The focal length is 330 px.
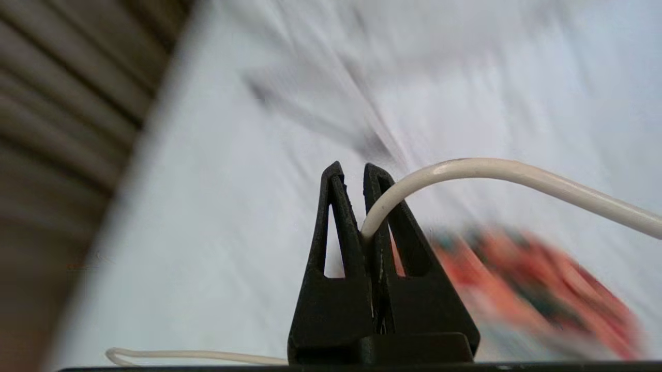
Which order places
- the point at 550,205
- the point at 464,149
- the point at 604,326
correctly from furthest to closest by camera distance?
1. the point at 464,149
2. the point at 550,205
3. the point at 604,326

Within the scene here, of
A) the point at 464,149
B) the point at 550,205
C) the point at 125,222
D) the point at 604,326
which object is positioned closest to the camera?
the point at 604,326

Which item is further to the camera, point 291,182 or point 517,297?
point 291,182

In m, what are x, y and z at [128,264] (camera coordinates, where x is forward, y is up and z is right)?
(0.695, -0.163, -0.429)

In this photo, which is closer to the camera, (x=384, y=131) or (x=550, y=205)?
(x=550, y=205)

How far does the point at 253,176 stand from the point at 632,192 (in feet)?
2.138

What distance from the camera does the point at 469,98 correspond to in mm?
649

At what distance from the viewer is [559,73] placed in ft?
2.007

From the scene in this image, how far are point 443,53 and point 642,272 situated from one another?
1.615 feet

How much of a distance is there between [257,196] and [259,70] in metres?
0.348

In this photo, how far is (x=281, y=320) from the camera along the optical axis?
0.555m

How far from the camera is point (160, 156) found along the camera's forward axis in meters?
0.817

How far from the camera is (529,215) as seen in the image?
1.687ft

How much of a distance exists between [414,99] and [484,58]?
0.546 feet

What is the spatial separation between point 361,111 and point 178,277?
49.9 centimetres

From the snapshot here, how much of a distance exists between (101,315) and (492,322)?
70.3 centimetres

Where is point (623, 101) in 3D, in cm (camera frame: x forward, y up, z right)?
(55.2, 14.3, 48.6)

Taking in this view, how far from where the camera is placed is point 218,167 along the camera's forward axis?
753 millimetres

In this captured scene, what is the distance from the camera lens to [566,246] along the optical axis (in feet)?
1.567

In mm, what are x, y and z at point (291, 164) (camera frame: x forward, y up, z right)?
(704, 47, -86)

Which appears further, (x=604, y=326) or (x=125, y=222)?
(x=125, y=222)

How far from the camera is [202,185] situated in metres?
0.743

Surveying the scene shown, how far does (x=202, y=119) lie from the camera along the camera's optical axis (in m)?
0.834
